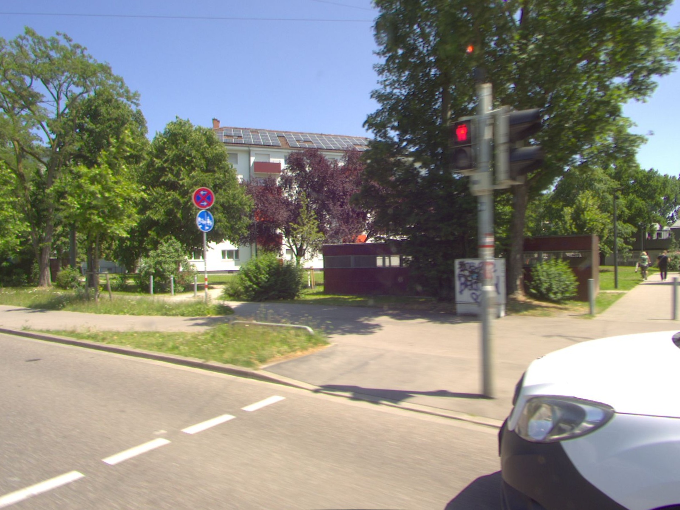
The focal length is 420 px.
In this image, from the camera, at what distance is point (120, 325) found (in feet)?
33.6

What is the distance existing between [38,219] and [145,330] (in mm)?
26986

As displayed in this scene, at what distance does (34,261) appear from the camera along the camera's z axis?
31.9 meters

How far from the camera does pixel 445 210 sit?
38.4ft

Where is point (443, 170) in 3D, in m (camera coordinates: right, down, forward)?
(3.17, -2.49, 12.70)

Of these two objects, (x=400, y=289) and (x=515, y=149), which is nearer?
(x=515, y=149)

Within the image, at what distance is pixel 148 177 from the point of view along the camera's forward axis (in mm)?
28574

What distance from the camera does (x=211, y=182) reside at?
2472 cm

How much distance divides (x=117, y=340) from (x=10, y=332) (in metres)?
3.96

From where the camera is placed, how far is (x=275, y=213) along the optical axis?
2869 cm

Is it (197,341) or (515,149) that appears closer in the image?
(515,149)

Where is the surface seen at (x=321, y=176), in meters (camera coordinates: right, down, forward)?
(-1.16, -5.02, 28.02)

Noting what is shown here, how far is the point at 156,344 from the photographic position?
7772 millimetres

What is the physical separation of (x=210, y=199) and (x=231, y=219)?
1371 centimetres

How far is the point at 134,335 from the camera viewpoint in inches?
355

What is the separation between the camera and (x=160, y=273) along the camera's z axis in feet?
71.4

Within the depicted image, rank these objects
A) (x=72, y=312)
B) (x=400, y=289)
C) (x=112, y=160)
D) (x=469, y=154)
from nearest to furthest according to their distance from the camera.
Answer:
(x=469, y=154)
(x=72, y=312)
(x=112, y=160)
(x=400, y=289)

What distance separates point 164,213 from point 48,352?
17306 millimetres

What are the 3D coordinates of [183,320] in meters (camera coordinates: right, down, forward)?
(-3.98, 1.61, 10.82)

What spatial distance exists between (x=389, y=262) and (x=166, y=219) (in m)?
13.6

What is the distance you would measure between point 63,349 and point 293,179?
82.3 feet

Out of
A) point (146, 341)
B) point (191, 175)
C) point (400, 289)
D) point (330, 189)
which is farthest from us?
point (330, 189)
